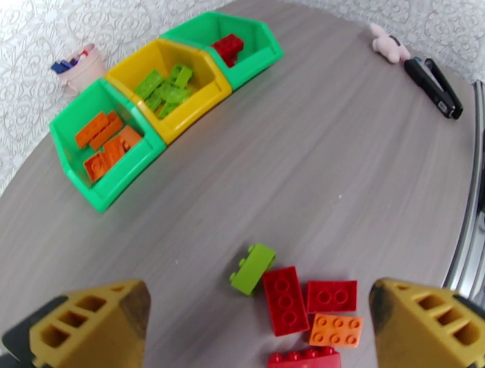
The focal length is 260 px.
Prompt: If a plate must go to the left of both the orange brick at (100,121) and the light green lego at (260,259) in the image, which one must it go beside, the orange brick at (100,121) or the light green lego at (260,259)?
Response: the orange brick

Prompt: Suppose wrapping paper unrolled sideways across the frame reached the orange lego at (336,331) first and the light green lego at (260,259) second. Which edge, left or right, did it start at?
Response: right

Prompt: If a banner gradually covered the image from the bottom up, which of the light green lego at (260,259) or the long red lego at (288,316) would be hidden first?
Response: the long red lego

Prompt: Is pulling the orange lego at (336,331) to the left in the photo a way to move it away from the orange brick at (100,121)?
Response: no

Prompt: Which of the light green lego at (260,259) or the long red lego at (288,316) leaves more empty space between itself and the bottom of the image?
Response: the light green lego

